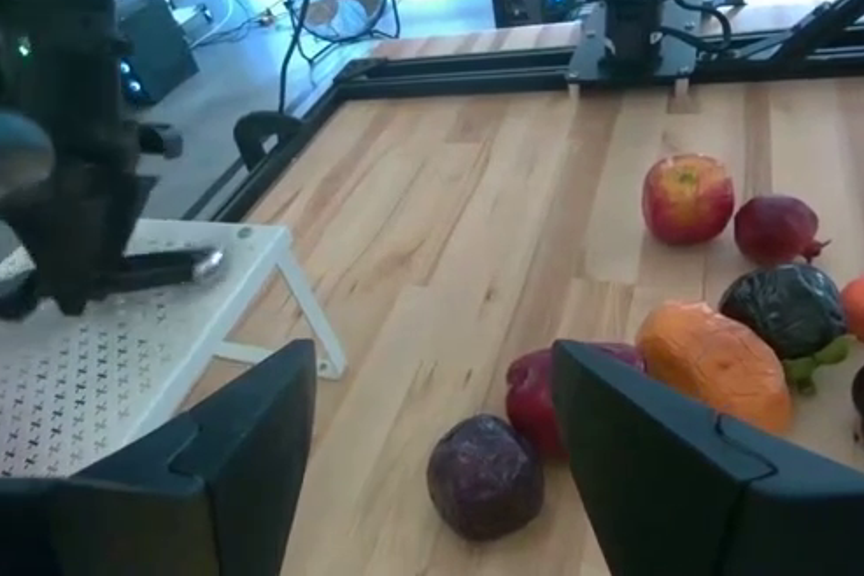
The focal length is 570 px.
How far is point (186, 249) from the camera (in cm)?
34.6
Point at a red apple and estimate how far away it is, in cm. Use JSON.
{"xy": [689, 184], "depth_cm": 40.5}
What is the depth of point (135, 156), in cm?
30.3
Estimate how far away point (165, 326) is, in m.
0.303
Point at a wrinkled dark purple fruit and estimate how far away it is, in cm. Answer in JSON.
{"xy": [482, 470], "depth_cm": 29.2}
